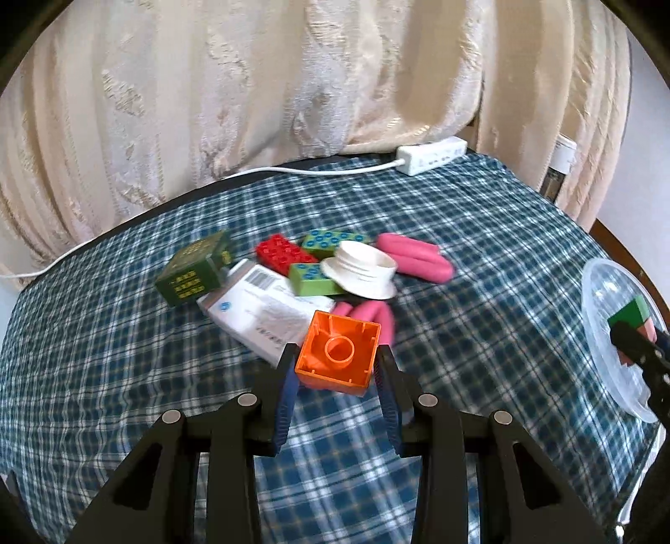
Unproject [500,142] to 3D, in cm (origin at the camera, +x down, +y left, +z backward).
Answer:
(-34.6, -39.8, -46.3)

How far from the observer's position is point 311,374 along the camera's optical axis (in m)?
0.098

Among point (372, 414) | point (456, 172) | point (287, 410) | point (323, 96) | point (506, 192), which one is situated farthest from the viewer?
point (456, 172)

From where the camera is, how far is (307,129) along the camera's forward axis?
0.340 metres

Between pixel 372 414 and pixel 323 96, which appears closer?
pixel 372 414

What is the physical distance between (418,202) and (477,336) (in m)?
0.200

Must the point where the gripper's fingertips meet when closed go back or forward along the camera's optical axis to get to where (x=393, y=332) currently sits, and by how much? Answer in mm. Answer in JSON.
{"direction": "forward", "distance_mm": 66}

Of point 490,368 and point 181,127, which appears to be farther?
point 181,127

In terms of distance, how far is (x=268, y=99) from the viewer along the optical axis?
28.7 cm

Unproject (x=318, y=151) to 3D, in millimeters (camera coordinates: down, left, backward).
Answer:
(-218, 28, -383)

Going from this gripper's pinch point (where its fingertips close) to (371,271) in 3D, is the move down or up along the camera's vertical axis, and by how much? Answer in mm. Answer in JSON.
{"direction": "up", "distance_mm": 45}

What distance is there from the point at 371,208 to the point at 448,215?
0.326 ft

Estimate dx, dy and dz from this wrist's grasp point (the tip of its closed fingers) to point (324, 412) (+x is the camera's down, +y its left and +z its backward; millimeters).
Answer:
(51, 8, -28)

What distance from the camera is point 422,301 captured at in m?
0.215

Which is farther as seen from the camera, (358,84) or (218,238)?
(358,84)

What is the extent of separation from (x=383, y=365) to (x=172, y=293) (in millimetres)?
190

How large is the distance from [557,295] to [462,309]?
0.438 feet

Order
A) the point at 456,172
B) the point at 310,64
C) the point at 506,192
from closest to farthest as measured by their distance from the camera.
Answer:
the point at 310,64, the point at 506,192, the point at 456,172

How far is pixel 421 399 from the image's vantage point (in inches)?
2.96

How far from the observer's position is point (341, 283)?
191 millimetres

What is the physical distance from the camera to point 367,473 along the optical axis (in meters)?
0.129

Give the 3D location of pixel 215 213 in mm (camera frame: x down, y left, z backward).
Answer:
(-100, 170, -328)

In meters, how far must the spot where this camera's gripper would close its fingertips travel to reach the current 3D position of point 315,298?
0.075

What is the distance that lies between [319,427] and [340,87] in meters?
0.383

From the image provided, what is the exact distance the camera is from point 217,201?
35.0 centimetres

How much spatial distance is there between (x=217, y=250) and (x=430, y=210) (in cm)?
25.6

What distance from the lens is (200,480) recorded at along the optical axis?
0.372ft
